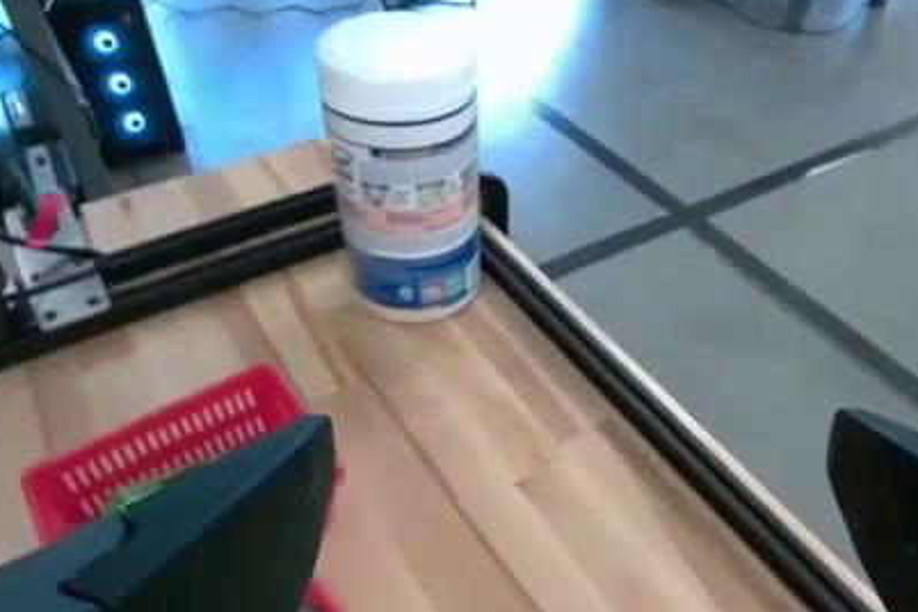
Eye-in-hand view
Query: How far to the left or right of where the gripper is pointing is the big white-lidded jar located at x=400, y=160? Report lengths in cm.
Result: left by 9.4 cm
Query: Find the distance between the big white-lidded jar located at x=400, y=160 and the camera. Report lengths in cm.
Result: 49.0 cm
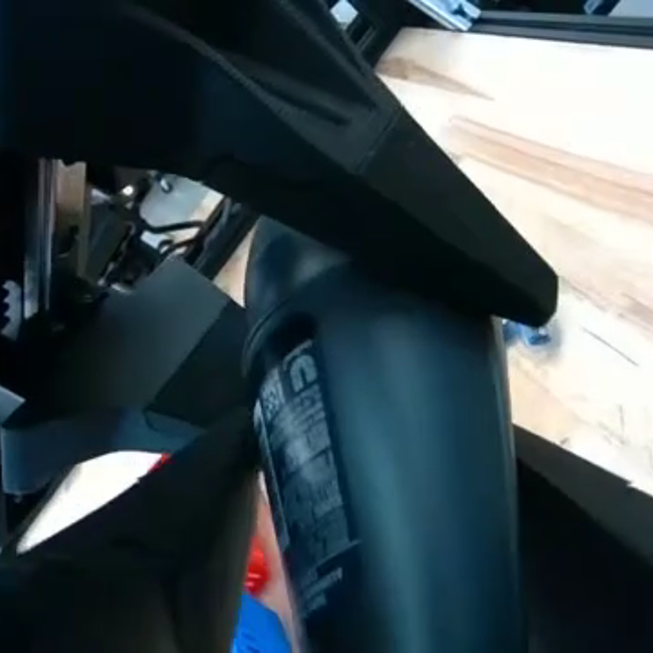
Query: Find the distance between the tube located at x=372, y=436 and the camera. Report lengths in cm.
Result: 7.0 cm
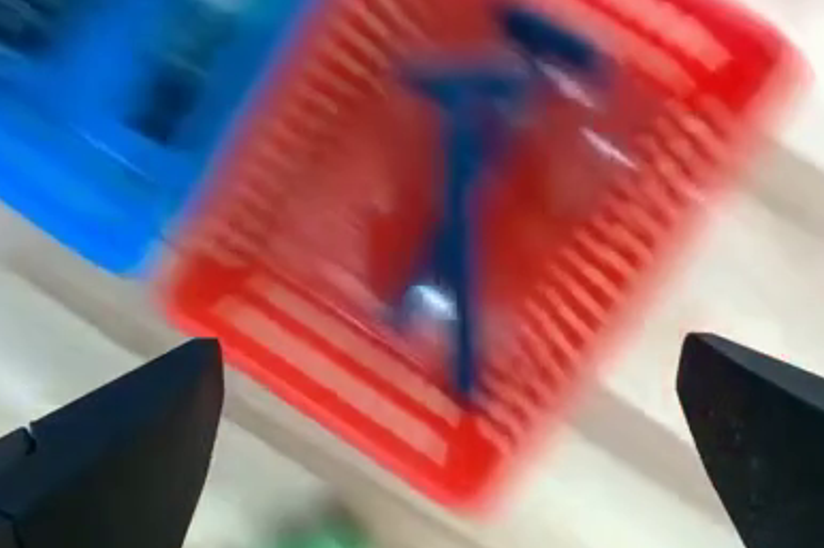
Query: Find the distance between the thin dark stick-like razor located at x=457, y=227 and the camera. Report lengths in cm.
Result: 23.9 cm
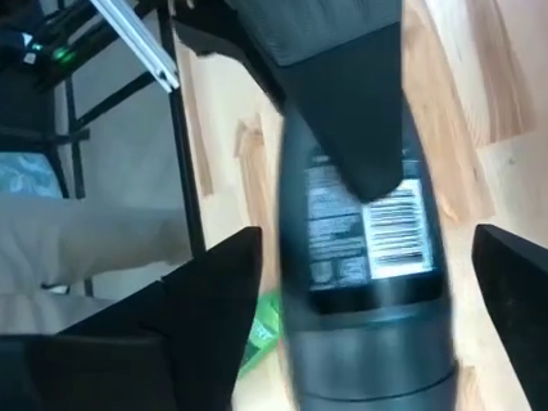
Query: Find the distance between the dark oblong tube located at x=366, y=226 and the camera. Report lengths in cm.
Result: 9.4 cm
